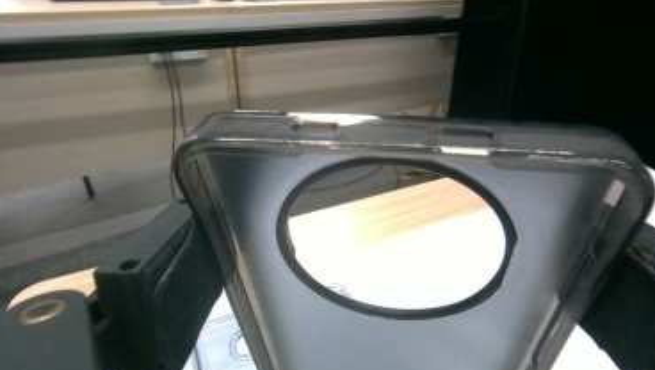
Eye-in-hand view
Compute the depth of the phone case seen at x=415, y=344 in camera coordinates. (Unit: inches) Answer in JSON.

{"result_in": 3.5}

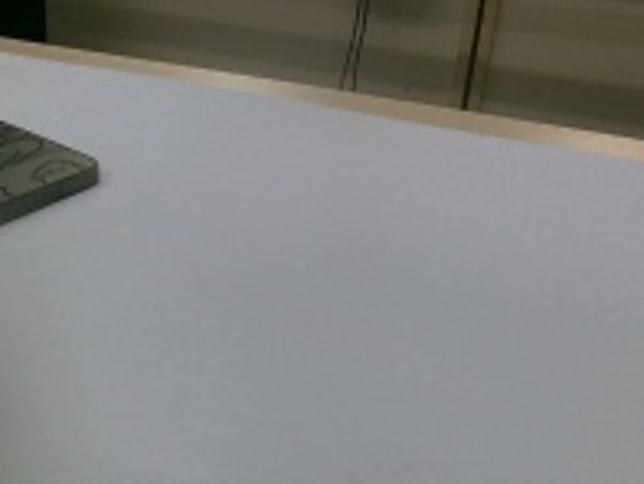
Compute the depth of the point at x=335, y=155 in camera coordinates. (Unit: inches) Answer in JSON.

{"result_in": 16.5}

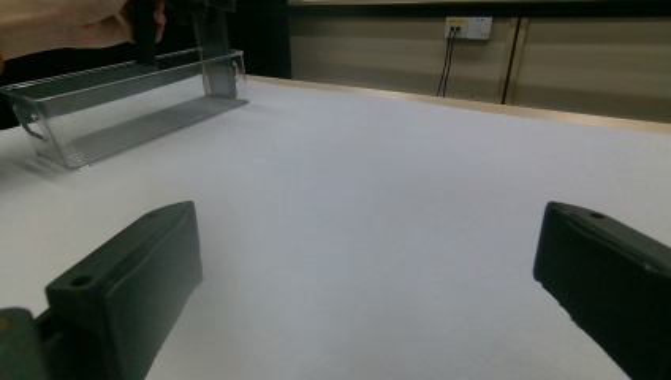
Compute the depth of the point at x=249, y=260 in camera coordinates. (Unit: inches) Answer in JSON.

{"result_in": 8.8}

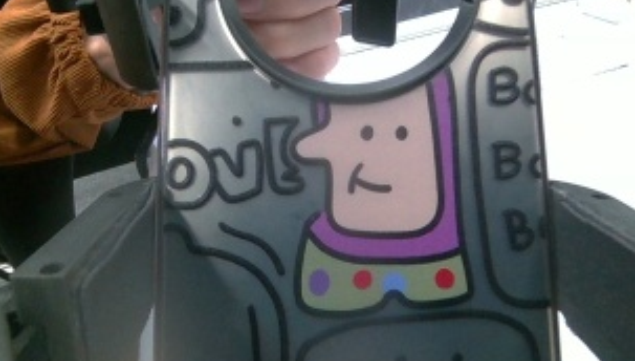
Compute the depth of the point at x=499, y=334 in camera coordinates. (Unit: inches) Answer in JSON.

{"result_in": 3.0}

